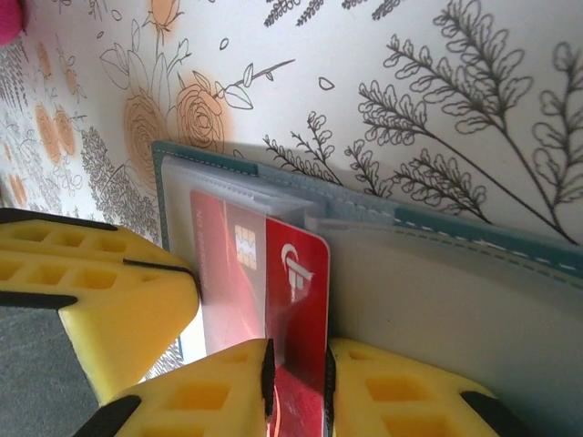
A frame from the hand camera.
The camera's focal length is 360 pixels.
Question: How far does the spot at pixel [283, 74] sit from the spot at pixel [27, 285]?
A) 0.083 m B) 0.042 m C) 0.163 m D) 0.320 m
Answer: A

Question: Range to the spot at pixel [178, 308]?
A) 0.536 m B) 0.112 m C) 0.188 m D) 0.318 m
Answer: B

Question: Report the depth value at the spot at pixel [219, 304].
A) 0.114 m B) 0.056 m
Answer: A

